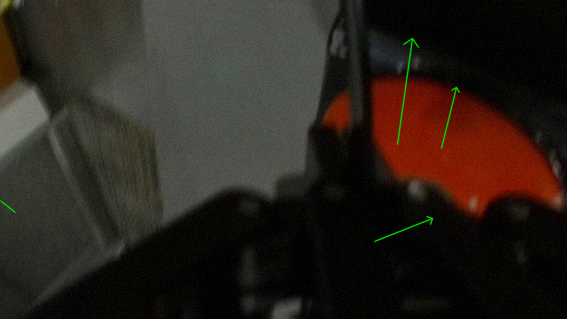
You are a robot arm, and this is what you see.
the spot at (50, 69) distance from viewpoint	2452 mm.
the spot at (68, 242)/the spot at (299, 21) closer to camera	The spot at (299, 21).
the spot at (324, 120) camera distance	235 mm.
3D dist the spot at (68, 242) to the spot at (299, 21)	3504 mm.
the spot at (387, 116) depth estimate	210 mm.
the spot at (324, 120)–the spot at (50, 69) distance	2454 mm.
